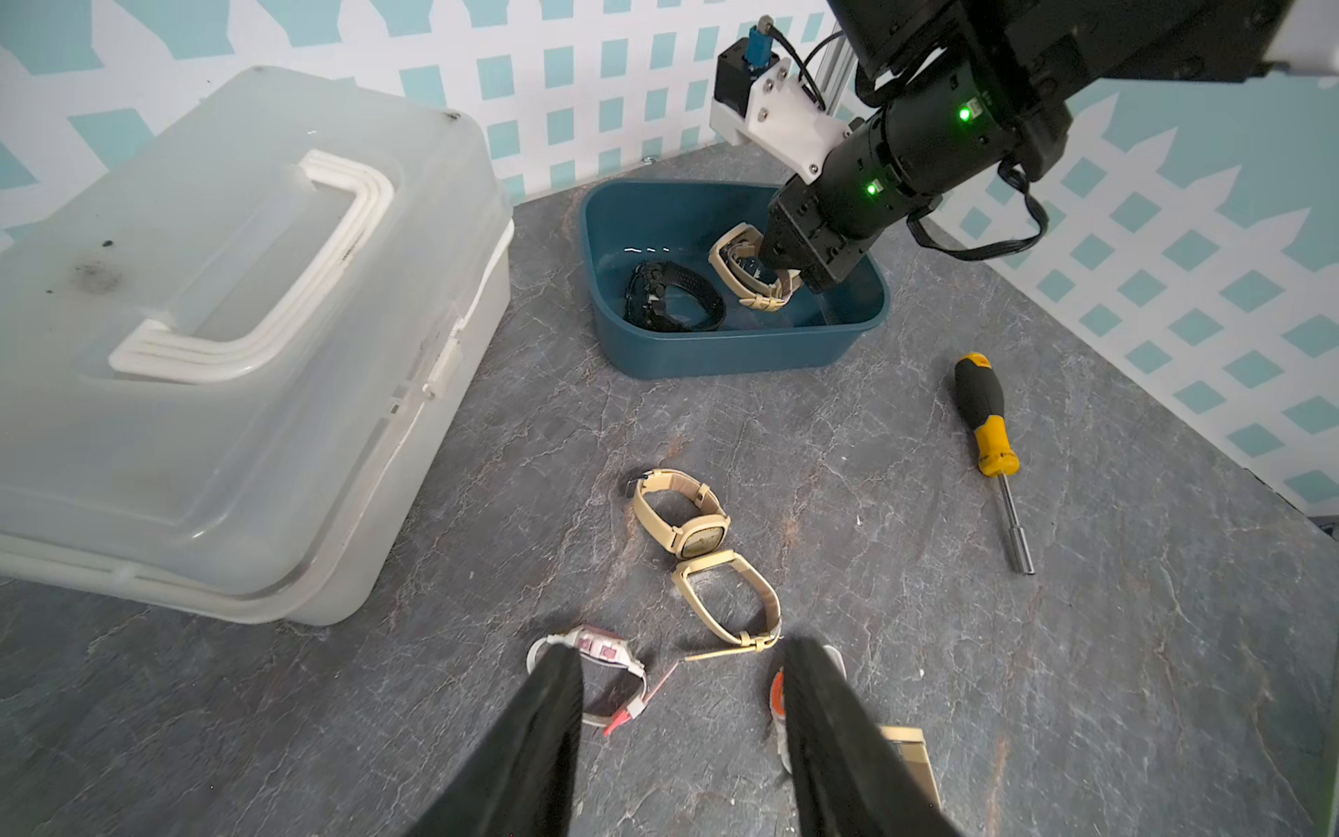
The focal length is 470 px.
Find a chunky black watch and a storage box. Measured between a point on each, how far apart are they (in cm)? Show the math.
Chunky black watch: pixel (657, 274), depth ~ 37.1 cm
Storage box: pixel (253, 306), depth ~ 19.8 cm
Difference in the image plane ~ 17.5 cm
Depth difference = 37.1 - 19.8 = 17.3 cm
Straight-line distance = sqrt(difference in the image plane**2 + depth difference**2) = sqrt(17.5**2 + 17.3**2) = 24.6 cm
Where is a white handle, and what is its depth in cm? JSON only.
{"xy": [164, 356], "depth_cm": 17.7}
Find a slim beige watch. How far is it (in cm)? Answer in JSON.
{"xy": [746, 643], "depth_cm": 26.9}
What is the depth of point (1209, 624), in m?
0.35
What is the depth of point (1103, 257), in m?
0.53
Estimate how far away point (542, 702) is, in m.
0.07
